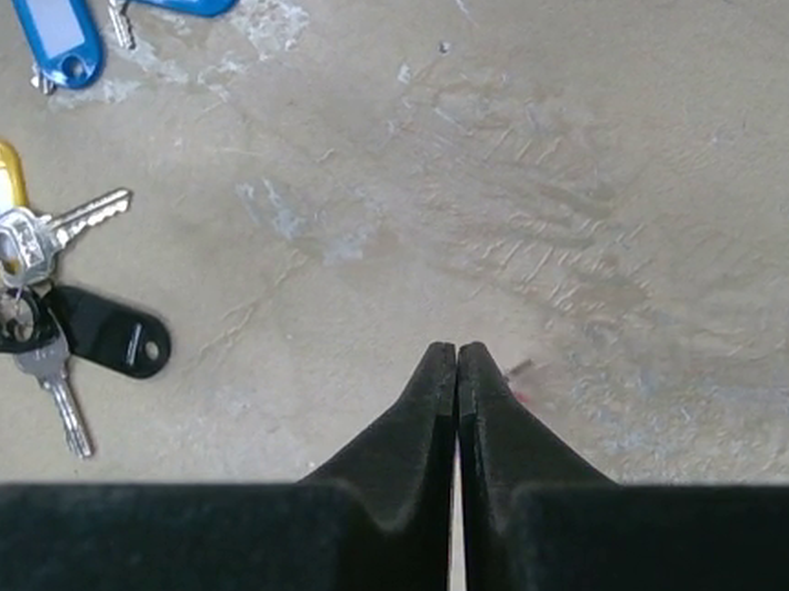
(1) narrower than 9 millimeters, the black-tagged key seen at (110, 333)?
1. Yes
2. No
Solution: 2
(2) How far back from the lens is the silver key seen at (44, 363)?
1. 341 millimeters
2. 238 millimeters
3. 487 millimeters
Solution: 2
